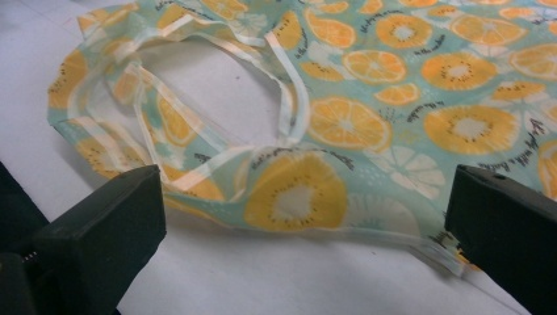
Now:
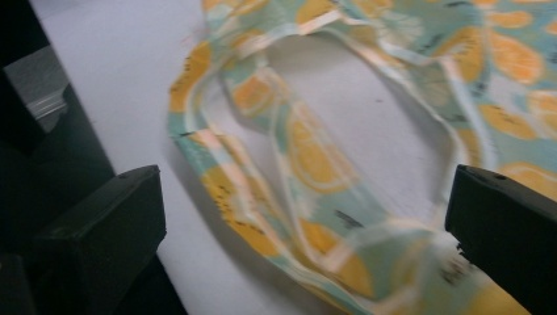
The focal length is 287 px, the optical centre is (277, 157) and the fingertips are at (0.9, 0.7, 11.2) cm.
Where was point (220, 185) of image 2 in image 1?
[91, 148]
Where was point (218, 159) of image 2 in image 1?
[91, 132]
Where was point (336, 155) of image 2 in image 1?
[187, 113]
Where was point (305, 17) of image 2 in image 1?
[165, 23]
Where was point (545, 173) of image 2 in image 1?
[349, 101]
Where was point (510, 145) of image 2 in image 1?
[323, 86]
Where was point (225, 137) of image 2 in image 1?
[106, 123]
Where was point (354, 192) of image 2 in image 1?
[201, 135]
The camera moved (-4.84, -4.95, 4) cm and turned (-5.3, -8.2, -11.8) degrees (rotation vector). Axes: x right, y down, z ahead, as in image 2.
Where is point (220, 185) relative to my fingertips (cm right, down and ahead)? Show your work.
In image 1: (91, 148)
Lens distortion: small
Without the rotation = (91, 148) rotated by (5.3, 8.2, 11.8) degrees = (150, 92)
Disparity in y = 92 - 185 = -93 px
Pixels from centre = 92 - 157 = -65 px
Depth = (focal length * move down - pixels from centre * move ahead) / disparity = (287 * (-4.95) - (-65) * 4) / (-93) = (-1420.65 - (-260)) / (-93) = -1160.65 / (-93) = 12.5 cm
Right of the camera = (x - centre x) * depth / focal length = (220 - 277) * 12.5 / 287 = -2.5 cm
Down from the camera = (y - centre y) * depth / focal length = (185 - 157) * 12.5 / 287 = 1.2 cm
Offset = (right, down, depth) - fingertips = (-2.5, 1.2, 12.5) - (0.9, 0.7, 11.2) = (-3.4, 0.5, 1.3) cm
Between the fingers? maybe
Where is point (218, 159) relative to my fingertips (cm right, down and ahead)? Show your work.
In image 1: (91, 132)
Lens distortion: small
Without the rotation = (91, 132) rotated by (5.3, 8.2, 11.8) degrees = (153, 77)
Disparity in y = 77 - 159 = -82 px
Pixels from centre = 77 - 157 = -80 px
Depth = (focal length * move down - pixels from centre * move ahead) / disparity = (287 * (-4.95) - (-80) * 4) / (-82) = (-1420.65 - (-320)) / (-82) = -1100.65 / (-82) = 13.4 cm
Right of the camera = (x - centre x) * depth / focal length = (218 - 277) * 13.4 / 287 = -2.8 cm
Down from the camera = (y - centre y) * depth / focal length = (159 - 157) * 13.4 / 287 = 0.1 cm
Offset = (right, down, depth) - fingertips = (-2.8, 0.1, 13.4) - (0.9, 0.7, 11.2) = (-3.7, -0.6, 2.2) cm
Between the fingers? no
